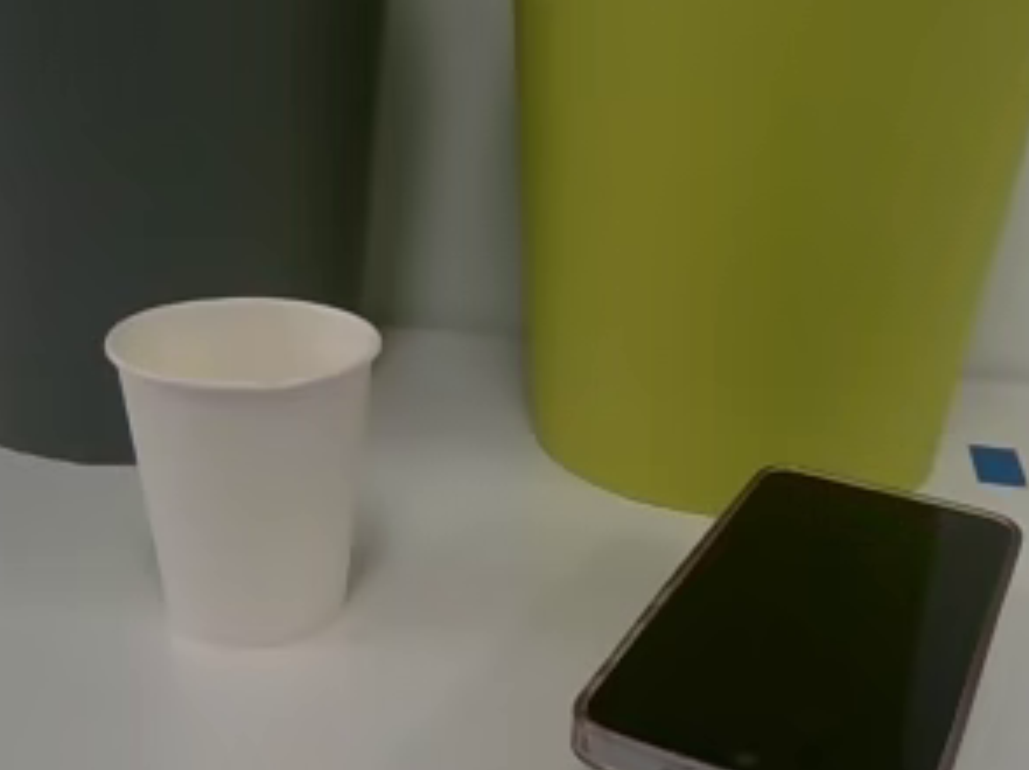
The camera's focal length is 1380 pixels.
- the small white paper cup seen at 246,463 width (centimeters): 6
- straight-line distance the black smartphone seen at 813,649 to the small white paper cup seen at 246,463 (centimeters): 15
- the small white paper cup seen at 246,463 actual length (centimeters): 10
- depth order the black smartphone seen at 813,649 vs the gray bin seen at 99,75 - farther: gray bin
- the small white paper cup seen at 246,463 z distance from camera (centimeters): 35
